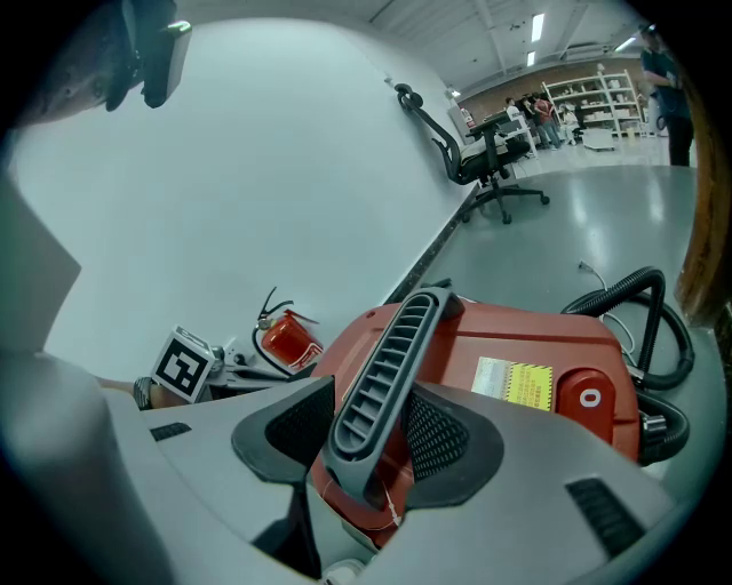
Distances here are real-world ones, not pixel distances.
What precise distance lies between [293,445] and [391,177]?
107.6 cm

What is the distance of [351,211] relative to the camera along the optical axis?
715 millimetres

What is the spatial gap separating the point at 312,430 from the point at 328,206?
727mm

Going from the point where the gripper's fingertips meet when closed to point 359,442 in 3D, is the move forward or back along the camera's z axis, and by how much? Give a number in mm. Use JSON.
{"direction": "back", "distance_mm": 32}

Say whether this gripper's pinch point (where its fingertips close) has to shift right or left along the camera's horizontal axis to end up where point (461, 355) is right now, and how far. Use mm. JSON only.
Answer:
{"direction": "right", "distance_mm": 77}

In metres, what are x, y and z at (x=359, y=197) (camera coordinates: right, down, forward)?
(-0.039, -0.447, 0.733)

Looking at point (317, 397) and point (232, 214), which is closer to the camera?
point (317, 397)

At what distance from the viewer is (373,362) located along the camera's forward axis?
3.93 inches

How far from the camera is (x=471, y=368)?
0.108m

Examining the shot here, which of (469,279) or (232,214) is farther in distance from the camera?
(469,279)

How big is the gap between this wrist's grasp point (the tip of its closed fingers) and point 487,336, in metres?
0.100

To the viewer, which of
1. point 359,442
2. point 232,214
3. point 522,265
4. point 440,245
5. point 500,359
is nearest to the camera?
point 359,442

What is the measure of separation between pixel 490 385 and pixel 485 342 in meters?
0.032

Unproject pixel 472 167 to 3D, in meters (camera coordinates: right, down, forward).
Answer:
(0.671, -0.811, 0.855)

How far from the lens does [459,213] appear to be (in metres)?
1.298

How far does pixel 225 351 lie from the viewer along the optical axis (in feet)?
1.480

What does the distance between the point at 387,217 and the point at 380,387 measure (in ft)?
2.868

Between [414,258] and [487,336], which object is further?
[414,258]

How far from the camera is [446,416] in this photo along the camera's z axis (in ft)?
0.208

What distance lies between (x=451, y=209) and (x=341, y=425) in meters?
1.554

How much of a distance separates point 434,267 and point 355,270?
21.46 inches

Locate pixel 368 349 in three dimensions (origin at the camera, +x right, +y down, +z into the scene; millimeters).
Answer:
(1, 48, 144)

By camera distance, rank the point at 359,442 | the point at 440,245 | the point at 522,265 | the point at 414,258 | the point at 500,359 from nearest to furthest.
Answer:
the point at 359,442 → the point at 500,359 → the point at 522,265 → the point at 414,258 → the point at 440,245

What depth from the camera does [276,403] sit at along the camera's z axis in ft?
0.219

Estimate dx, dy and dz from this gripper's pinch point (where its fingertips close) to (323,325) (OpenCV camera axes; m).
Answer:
(-0.172, 0.072, 0.559)

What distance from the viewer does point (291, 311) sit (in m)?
0.493

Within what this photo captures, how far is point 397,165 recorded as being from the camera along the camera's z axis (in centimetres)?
86.8
